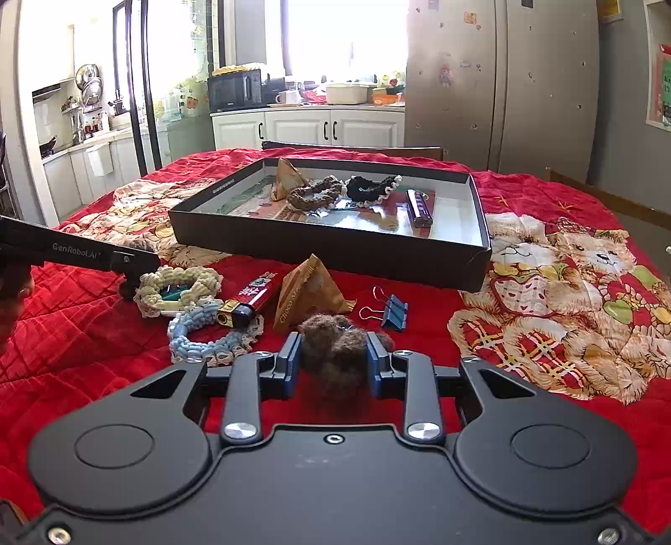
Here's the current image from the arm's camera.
From the spot at pixel <383, 326>, how far is the spot at pixel <278, 132>, in centimetres? Return JSON. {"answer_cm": 191.9}
Point to a black box, then give the depth in centimetres. Return JSON. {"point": [336, 256], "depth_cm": 26.3}
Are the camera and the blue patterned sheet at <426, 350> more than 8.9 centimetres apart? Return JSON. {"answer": null}
Point to the blue binder clip, then give the depth in centimetres. Return JSON. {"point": [391, 312], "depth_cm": 21.9}
